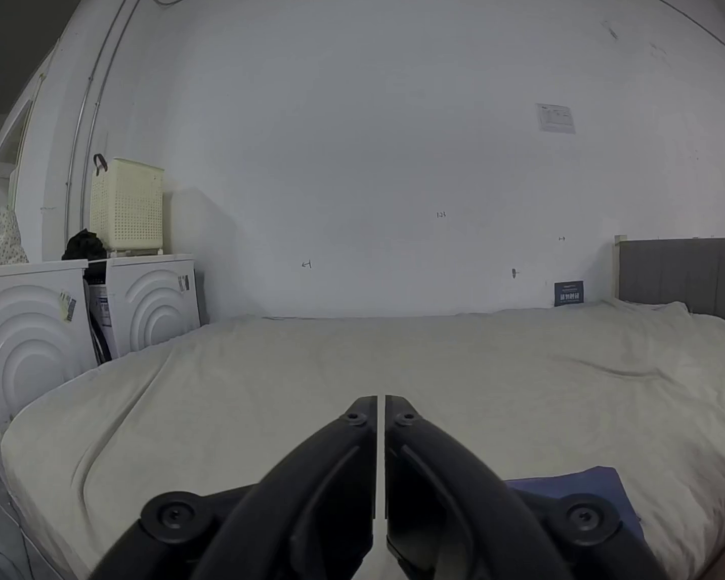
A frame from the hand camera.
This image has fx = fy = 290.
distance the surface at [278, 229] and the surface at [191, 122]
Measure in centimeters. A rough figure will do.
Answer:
95 centimeters
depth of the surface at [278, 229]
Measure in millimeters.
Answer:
1361 millimeters
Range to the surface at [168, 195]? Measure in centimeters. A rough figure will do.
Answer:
145 centimeters
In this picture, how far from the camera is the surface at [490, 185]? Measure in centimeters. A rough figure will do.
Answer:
119 centimeters
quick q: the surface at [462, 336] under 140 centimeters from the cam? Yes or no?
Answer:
yes
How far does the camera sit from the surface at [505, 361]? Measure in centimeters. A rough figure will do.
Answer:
65 centimeters
